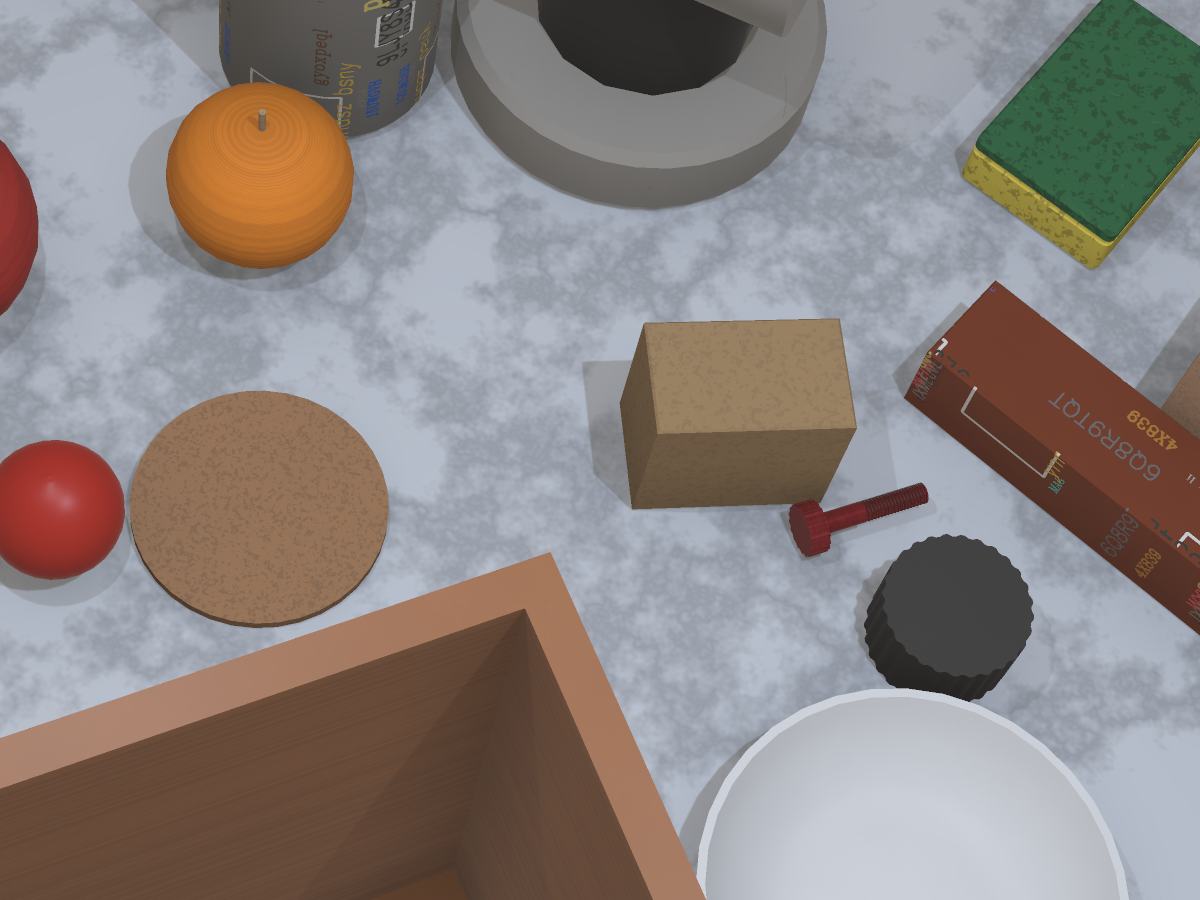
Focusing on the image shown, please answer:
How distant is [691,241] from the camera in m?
0.970

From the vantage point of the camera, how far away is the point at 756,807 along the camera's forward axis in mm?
858

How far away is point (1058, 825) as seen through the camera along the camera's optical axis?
34.16 inches

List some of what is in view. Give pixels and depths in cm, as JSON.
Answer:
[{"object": "cap", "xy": [949, 618], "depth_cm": 88.3}, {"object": "coaster", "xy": [259, 509], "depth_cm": 89.4}]

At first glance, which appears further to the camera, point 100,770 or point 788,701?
point 788,701

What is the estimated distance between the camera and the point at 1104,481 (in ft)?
2.970

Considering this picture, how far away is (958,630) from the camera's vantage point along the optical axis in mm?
881

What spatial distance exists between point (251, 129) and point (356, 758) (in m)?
0.276

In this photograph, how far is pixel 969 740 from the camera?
87.5 cm

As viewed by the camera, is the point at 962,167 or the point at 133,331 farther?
the point at 962,167

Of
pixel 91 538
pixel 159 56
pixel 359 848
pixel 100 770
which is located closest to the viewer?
pixel 100 770

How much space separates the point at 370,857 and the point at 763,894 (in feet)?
0.453

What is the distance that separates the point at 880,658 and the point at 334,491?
197mm

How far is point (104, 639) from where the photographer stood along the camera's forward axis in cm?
86.9

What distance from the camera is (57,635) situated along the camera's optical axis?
0.868 metres

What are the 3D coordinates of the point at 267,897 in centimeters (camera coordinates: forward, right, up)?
(78.9, -10.1, -13.5)

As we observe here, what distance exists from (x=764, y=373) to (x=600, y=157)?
0.117 metres

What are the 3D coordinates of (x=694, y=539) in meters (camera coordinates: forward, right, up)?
(0.915, 0.033, -0.031)
